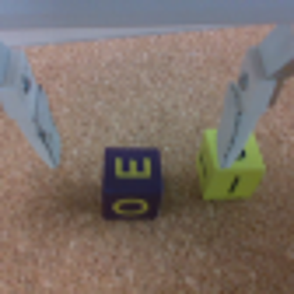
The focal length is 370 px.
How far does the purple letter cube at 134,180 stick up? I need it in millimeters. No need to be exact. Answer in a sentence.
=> It stands 34 mm high.
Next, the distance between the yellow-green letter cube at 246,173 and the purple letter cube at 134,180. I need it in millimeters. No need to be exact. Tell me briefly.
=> Somewhere around 71 mm.
